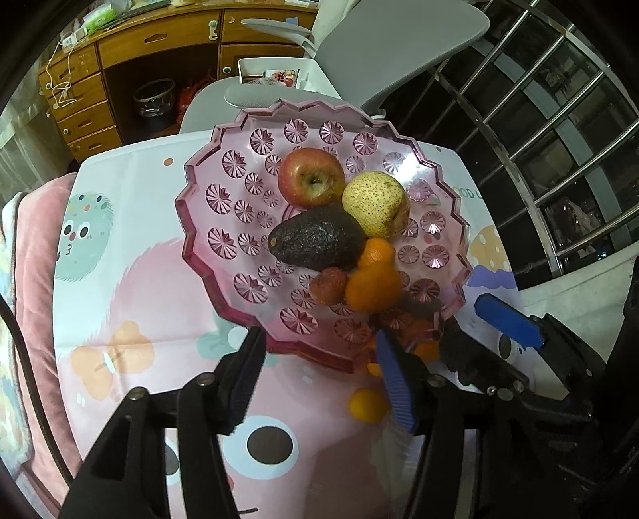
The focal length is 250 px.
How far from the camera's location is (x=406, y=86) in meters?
0.609

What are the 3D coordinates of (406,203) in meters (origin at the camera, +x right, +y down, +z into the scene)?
(0.085, -0.065, 0.220)

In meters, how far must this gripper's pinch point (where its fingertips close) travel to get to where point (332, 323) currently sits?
0.062

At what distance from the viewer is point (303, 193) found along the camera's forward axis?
0.216 m

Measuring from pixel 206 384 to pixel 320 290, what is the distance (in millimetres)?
130

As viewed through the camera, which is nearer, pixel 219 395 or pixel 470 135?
pixel 219 395

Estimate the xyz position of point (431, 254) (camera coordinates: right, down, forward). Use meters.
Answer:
(0.119, -0.017, 0.239)

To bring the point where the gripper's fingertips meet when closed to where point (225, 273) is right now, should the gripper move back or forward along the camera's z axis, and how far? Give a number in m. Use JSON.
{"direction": "forward", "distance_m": 0.036}

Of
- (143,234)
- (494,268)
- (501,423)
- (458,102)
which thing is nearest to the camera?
(501,423)

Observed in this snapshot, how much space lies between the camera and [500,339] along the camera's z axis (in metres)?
0.286

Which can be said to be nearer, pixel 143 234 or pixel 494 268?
pixel 143 234

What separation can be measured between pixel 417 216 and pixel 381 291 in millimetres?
128

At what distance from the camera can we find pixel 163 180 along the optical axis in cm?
23.1

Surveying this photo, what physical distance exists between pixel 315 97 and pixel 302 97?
2.5cm

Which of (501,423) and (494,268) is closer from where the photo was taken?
(501,423)

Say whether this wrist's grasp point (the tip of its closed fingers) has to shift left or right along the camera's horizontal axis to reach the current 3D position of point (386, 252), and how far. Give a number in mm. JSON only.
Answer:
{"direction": "right", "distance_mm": 62}

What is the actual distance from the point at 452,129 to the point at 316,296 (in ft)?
2.084

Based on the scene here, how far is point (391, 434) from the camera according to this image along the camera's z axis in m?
0.207

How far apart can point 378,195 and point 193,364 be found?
0.221 meters

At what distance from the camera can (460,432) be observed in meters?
0.050

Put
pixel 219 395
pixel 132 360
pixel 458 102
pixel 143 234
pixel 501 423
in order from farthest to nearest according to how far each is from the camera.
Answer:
pixel 458 102 > pixel 143 234 > pixel 132 360 > pixel 219 395 > pixel 501 423

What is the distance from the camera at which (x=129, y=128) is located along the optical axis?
0.794 metres

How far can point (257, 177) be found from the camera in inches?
9.12

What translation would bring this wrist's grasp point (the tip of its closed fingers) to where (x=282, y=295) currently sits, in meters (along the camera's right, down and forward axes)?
(-0.028, -0.015, 0.066)

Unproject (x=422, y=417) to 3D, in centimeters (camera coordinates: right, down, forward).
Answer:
(3.4, 4.7, 6.3)

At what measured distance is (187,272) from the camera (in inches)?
8.27

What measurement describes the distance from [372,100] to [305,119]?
263 mm
